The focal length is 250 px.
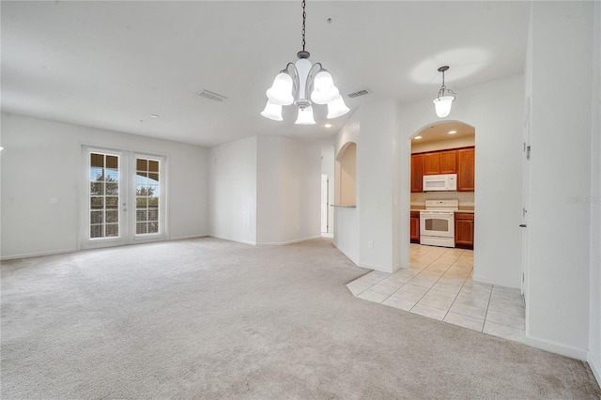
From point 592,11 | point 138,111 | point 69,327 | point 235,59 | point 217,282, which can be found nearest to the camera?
point 592,11

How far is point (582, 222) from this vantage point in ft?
6.12

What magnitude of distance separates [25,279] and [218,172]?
4.78 meters

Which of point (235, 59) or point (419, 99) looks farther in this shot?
point (419, 99)

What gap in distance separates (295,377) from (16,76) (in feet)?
16.8

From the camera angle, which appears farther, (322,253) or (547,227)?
(322,253)

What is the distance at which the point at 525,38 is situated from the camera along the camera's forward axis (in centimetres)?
255

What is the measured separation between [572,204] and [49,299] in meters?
5.33

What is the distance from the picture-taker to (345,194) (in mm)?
6398

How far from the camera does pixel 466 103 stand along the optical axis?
373 cm

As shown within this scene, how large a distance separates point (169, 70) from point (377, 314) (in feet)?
12.7

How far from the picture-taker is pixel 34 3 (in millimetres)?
2123

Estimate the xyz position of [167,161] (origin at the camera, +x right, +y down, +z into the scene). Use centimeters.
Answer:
(-382, -112, 718)

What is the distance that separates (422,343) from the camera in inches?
81.7

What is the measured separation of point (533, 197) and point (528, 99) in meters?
1.19

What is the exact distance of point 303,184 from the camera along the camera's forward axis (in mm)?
7238

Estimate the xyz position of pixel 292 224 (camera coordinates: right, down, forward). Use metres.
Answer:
(-0.22, 0.69, 6.95)

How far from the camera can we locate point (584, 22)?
1.86 meters

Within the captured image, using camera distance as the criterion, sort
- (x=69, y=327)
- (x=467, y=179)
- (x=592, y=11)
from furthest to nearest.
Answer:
(x=467, y=179)
(x=69, y=327)
(x=592, y=11)

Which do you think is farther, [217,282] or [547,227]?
[217,282]

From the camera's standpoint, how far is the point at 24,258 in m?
4.97

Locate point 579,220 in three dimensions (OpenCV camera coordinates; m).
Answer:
(2.10, 0.15, 1.87)

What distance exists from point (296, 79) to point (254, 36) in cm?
107
